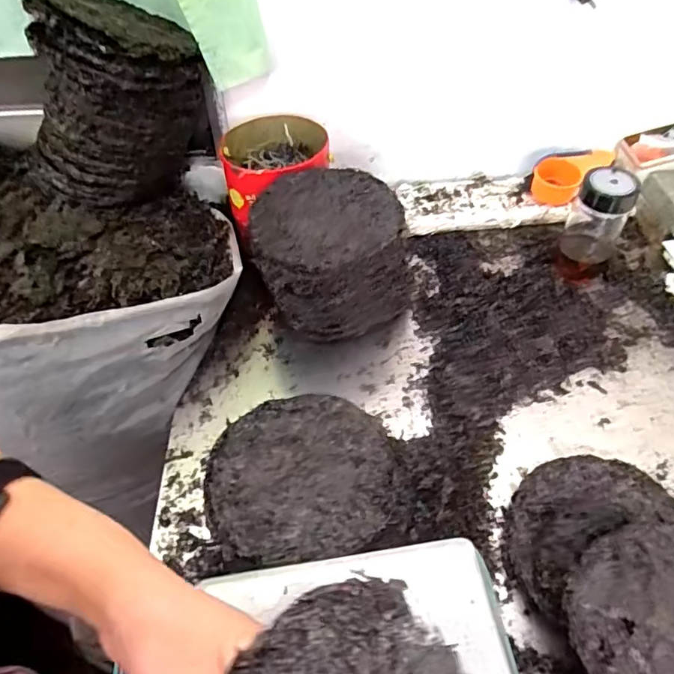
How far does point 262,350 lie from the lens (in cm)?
79.8

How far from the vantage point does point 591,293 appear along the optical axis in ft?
2.856

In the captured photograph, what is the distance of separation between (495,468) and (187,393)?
42.1 cm

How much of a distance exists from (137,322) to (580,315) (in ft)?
2.111

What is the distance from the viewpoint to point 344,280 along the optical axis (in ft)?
2.256

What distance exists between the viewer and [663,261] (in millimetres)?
915

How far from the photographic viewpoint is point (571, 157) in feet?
3.073

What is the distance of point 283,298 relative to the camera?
73.3cm

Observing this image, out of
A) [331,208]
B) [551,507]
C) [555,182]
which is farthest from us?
[555,182]

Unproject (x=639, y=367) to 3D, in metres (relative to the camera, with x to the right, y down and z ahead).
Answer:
(0.432, 0.043, 0.772)

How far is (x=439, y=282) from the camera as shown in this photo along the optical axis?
2.899 feet

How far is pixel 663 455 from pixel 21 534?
0.707 metres

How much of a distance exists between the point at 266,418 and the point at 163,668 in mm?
404

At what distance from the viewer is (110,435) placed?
0.699 m

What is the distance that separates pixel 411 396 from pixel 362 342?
0.111 meters

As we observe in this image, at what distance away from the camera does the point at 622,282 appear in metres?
0.878

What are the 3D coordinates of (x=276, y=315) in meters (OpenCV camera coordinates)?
(-0.095, -0.036, 0.854)

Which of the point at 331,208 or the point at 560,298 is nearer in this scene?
the point at 331,208

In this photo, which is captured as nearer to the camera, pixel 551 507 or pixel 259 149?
pixel 551 507

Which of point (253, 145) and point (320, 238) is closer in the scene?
point (320, 238)

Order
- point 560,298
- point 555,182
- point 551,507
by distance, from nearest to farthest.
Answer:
1. point 551,507
2. point 560,298
3. point 555,182

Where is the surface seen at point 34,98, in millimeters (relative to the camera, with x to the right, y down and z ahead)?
(-508, -402, 898)

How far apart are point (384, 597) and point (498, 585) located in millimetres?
368
